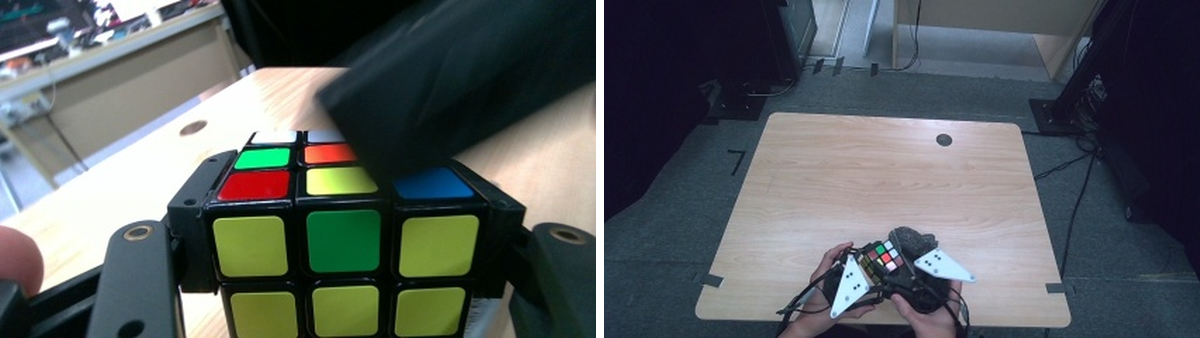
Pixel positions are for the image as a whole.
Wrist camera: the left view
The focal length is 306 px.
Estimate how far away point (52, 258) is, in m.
0.316
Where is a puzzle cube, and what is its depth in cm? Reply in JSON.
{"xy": [345, 247], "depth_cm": 7.2}
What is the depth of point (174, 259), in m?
0.070
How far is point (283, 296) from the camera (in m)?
0.076
